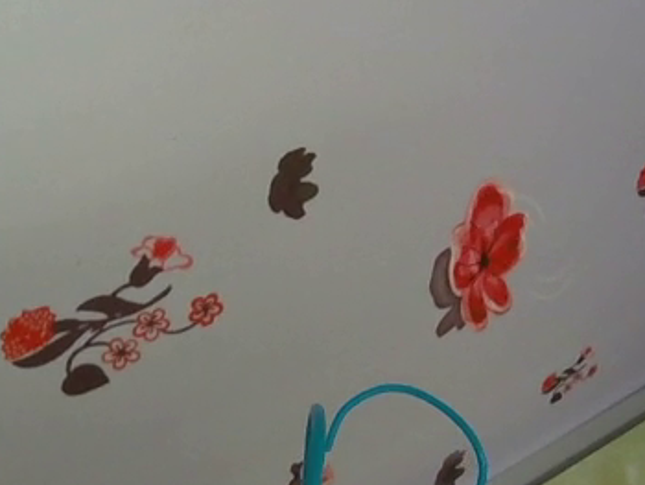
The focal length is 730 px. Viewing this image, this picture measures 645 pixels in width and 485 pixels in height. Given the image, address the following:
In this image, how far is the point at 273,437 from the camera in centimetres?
48.3

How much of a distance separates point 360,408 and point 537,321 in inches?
6.69

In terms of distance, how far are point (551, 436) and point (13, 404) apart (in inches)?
19.01

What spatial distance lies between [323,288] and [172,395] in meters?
0.11

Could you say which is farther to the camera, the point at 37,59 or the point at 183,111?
the point at 183,111

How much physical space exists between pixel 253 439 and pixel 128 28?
0.891 feet

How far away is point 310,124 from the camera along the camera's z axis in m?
0.41

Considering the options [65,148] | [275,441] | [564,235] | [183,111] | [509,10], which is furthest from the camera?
[564,235]

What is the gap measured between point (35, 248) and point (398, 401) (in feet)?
0.97

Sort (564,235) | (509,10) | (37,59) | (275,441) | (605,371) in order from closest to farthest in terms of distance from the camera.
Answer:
(37,59), (509,10), (275,441), (564,235), (605,371)

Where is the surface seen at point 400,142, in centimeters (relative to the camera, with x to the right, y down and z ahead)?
(4.7, -6.0, 44.4)

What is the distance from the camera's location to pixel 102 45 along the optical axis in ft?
1.09

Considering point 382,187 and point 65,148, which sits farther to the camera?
point 382,187

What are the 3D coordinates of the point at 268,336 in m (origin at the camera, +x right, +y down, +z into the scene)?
(-0.034, 0.059, 0.448)

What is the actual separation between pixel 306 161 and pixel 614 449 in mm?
416

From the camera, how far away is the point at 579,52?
0.49 m

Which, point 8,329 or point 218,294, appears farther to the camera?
point 218,294

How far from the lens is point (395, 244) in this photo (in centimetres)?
47.3

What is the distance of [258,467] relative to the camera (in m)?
0.49

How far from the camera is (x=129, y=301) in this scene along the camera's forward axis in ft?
1.27

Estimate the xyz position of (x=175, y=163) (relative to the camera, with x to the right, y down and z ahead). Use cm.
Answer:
(-7.6, -4.1, 37.2)

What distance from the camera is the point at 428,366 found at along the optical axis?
538mm

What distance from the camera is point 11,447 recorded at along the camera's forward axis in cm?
38.4
